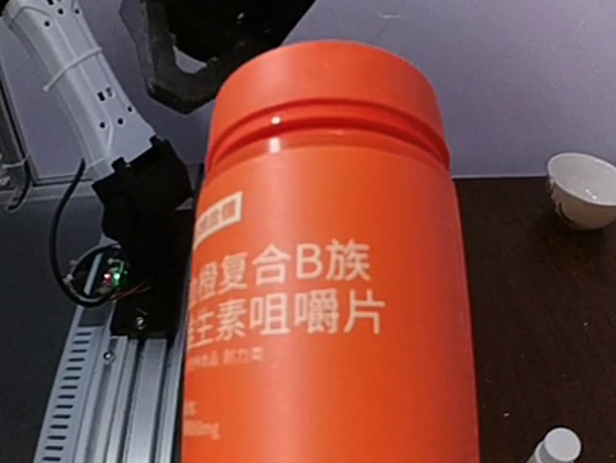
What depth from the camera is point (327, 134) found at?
8.4cm

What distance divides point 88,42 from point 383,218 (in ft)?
1.461

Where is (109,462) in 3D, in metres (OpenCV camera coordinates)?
(-0.168, 0.192, 0.387)

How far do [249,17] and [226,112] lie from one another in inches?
4.97

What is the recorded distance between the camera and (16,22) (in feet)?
1.307

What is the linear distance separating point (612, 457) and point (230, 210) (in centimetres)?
44.3

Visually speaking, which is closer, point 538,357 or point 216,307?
point 216,307

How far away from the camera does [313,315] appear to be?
71 mm

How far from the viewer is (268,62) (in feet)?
0.302

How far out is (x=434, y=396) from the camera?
7.1 cm

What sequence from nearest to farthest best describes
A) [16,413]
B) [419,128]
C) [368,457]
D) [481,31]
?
1. [368,457]
2. [419,128]
3. [16,413]
4. [481,31]

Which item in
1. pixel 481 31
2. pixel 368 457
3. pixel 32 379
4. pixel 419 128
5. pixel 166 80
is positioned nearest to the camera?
pixel 368 457

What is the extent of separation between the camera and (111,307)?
0.525 meters

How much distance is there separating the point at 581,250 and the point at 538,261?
0.068 meters

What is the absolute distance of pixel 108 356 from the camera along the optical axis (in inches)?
18.55

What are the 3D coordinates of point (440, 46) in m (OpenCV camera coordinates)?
(0.172, -0.243, 0.639)

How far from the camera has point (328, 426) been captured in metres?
0.065

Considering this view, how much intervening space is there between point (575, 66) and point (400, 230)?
2.394 ft

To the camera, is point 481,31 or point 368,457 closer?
point 368,457

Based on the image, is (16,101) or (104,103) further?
(16,101)

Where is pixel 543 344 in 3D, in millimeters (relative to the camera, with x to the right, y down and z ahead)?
(233, 111, 472)

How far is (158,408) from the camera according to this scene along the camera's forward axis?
1.422 ft

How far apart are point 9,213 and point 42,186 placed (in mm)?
71
